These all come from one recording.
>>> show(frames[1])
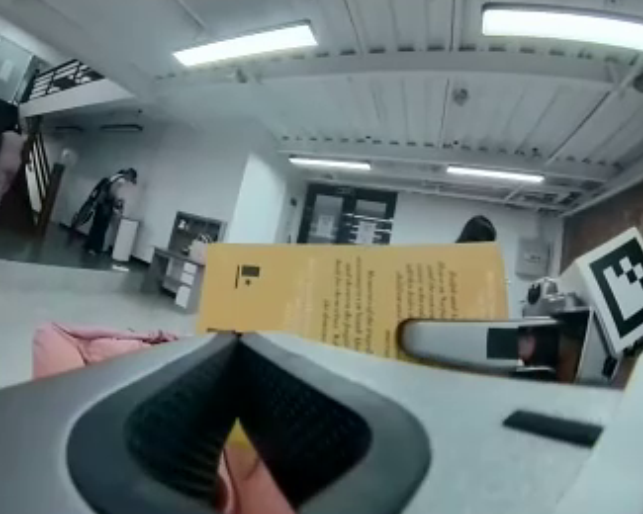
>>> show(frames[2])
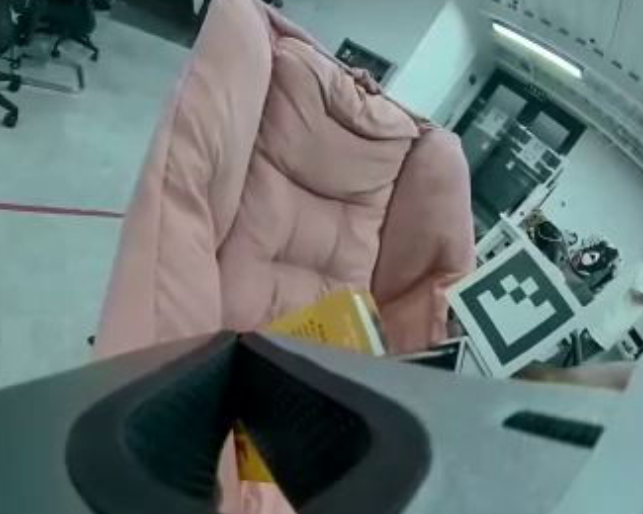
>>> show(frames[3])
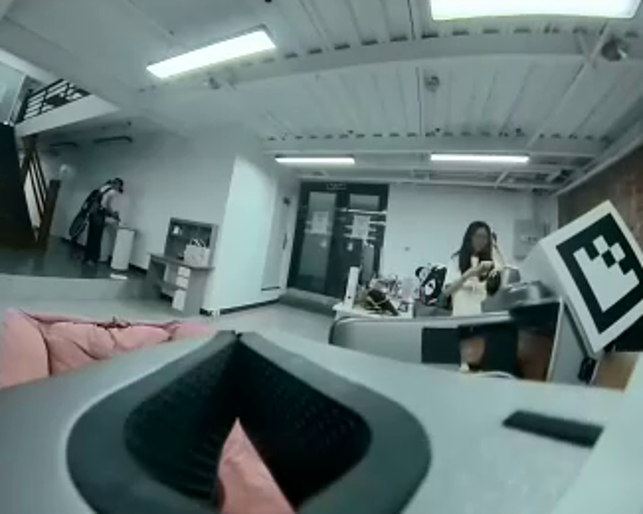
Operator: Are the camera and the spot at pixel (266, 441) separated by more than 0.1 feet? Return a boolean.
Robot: True
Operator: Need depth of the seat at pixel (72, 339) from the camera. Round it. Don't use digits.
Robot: Two feet
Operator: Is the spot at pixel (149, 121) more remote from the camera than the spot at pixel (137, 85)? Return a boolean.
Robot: True
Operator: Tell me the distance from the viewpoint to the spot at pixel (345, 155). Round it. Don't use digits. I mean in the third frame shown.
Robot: Fourteen feet
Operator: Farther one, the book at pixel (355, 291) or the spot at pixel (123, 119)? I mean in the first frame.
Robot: The spot at pixel (123, 119)
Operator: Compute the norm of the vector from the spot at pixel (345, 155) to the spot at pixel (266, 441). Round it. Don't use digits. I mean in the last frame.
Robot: Fifteen feet
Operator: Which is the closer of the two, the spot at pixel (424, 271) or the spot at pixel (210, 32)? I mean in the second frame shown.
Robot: The spot at pixel (210, 32)
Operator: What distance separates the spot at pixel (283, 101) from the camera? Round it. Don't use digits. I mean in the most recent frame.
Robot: Eleven feet
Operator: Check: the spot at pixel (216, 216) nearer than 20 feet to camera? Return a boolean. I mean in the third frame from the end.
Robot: True
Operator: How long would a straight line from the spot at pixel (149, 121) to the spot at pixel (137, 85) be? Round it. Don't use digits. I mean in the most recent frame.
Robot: Three feet
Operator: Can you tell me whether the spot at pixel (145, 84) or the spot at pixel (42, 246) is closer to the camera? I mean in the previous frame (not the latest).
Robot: The spot at pixel (42, 246)
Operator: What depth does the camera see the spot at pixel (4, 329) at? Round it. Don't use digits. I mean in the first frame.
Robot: Five feet
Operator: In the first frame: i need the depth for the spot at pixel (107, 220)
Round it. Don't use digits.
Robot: Thirteen feet
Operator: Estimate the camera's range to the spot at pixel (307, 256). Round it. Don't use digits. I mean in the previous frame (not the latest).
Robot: Two feet
